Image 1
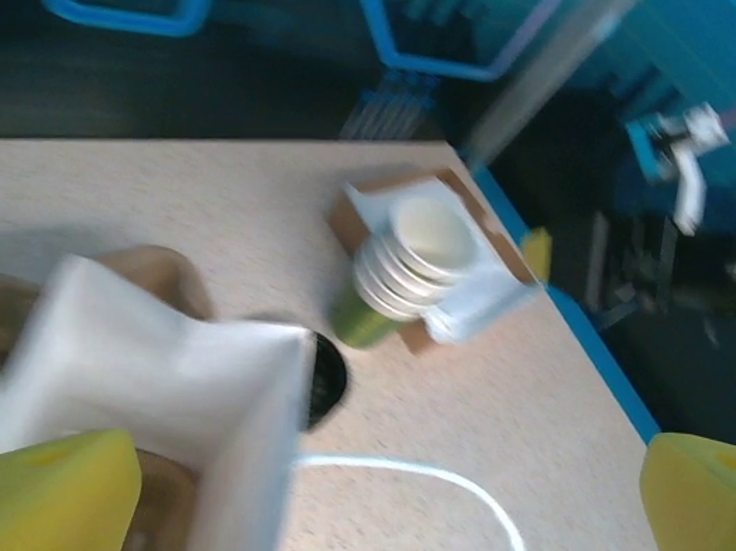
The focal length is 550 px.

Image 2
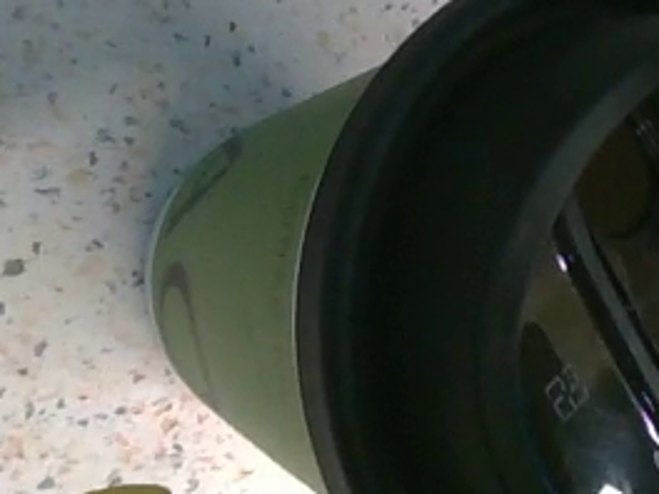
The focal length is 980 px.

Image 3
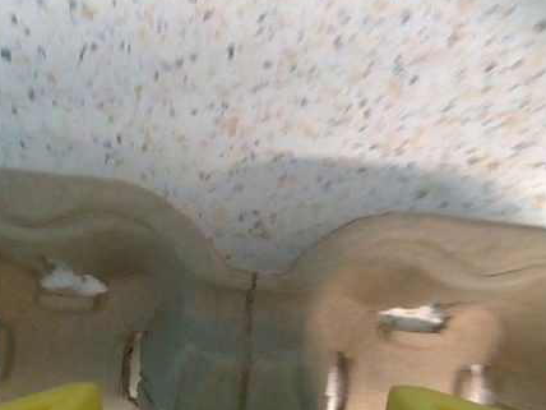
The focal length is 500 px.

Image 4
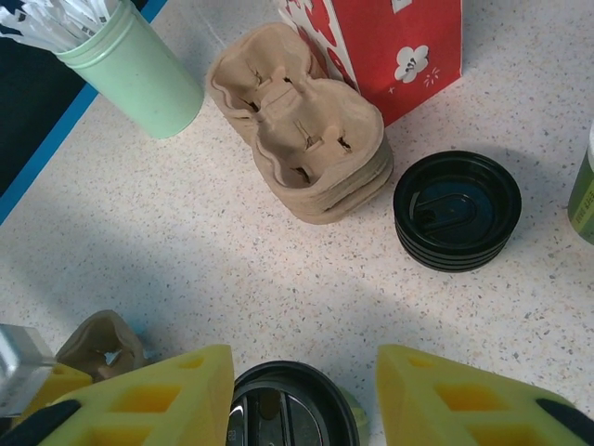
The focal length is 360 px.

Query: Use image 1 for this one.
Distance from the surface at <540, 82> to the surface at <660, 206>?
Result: around 10.5 inches
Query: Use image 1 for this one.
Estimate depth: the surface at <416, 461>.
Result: around 22.1 inches
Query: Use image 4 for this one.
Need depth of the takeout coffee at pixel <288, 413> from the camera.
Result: around 7.7 inches
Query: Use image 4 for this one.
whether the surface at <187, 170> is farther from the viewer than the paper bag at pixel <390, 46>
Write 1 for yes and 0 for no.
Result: 1
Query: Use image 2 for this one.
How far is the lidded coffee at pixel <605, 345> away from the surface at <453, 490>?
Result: around 0.9 inches
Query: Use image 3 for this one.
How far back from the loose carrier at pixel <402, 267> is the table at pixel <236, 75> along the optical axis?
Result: around 1.5 inches
